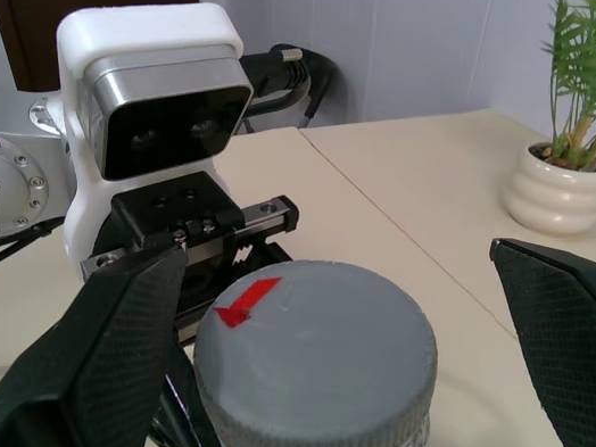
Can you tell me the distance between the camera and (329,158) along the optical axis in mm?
648

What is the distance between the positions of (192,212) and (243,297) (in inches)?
2.40

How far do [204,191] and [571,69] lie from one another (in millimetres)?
438

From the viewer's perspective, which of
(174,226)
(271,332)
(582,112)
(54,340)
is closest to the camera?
(54,340)

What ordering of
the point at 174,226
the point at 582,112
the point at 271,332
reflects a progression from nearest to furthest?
the point at 271,332
the point at 174,226
the point at 582,112

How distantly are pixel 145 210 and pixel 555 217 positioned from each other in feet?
1.54

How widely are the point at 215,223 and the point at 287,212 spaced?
3.0 cm

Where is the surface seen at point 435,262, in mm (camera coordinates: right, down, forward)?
(137, 38, 449)

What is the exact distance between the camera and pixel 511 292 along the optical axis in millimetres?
92

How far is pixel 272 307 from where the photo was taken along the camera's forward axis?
94 millimetres

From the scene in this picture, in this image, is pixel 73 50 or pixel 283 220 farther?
pixel 283 220

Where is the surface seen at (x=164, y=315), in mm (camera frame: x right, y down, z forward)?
(-24, 17, 82)

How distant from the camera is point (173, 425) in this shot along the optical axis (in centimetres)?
11.0

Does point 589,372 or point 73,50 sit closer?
point 589,372

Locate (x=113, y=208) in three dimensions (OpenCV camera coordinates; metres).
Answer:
(-0.063, -0.005, 0.154)

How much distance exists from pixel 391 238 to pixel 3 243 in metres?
0.35

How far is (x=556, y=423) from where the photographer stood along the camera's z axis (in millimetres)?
78

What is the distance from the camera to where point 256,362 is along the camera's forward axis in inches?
3.31

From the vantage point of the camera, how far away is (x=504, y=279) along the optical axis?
95 mm

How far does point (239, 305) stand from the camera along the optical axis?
0.315 ft

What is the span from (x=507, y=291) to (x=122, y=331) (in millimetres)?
75

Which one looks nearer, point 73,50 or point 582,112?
point 73,50

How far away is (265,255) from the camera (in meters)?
0.17
